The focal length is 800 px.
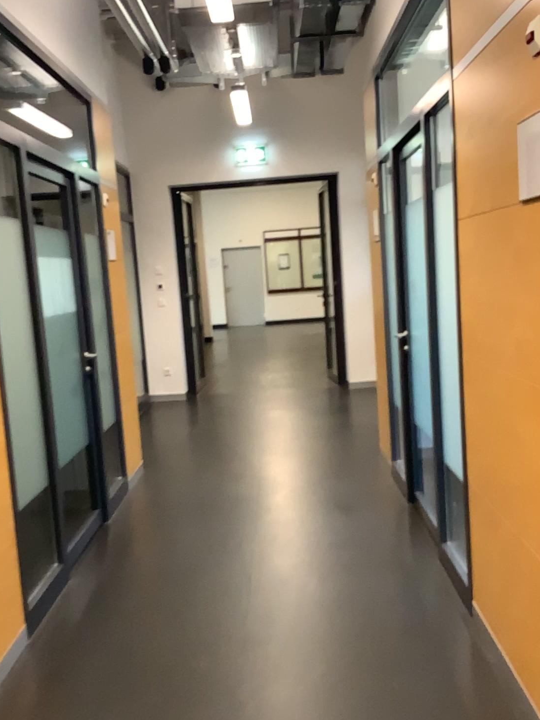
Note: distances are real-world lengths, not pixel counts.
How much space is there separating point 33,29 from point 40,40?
0.09 metres

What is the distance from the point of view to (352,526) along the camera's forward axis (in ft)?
14.4

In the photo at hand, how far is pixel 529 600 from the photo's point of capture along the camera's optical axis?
91.0 inches

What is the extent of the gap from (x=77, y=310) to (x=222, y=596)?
1.93 m

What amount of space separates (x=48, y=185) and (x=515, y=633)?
298 centimetres

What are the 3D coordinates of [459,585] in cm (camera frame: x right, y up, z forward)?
(83, -98, 349)

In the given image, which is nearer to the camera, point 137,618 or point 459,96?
point 459,96

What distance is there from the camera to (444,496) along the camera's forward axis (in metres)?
4.07

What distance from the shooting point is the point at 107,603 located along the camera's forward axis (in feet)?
11.6

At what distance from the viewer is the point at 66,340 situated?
4.43 metres

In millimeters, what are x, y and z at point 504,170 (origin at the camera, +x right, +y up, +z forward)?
(676, 548, 2329)

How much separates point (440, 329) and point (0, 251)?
1.91 metres

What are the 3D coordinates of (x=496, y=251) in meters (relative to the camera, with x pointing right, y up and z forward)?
(0.70, 0.33, 2.48)

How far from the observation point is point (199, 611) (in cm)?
339

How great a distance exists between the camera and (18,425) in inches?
136

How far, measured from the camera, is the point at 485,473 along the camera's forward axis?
9.21 feet

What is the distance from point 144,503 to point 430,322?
224 centimetres

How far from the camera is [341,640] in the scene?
120 inches

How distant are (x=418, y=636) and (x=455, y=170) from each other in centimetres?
177
